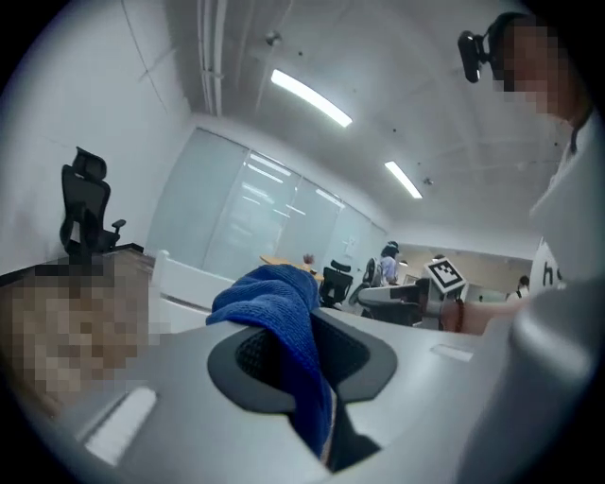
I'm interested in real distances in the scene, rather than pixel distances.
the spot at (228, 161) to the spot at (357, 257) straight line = 3.60 m
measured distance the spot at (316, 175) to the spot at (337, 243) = 1.60 m
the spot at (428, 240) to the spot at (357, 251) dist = 1.90 m
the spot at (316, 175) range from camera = 2.86 m
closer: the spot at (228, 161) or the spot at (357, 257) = the spot at (228, 161)
